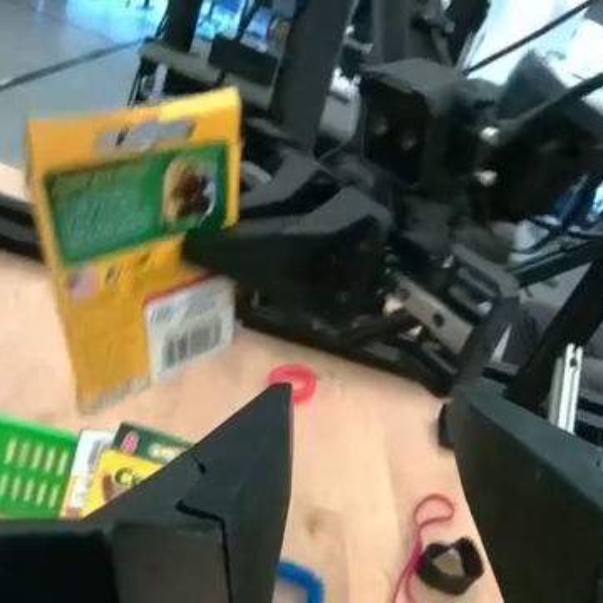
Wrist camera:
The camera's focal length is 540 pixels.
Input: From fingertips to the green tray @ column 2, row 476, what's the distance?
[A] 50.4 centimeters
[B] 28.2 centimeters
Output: [B] 28.2 centimeters
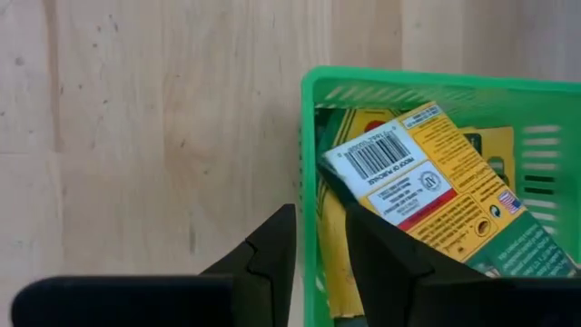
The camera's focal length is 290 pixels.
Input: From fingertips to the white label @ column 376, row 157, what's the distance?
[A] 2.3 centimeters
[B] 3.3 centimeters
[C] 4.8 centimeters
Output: [B] 3.3 centimeters
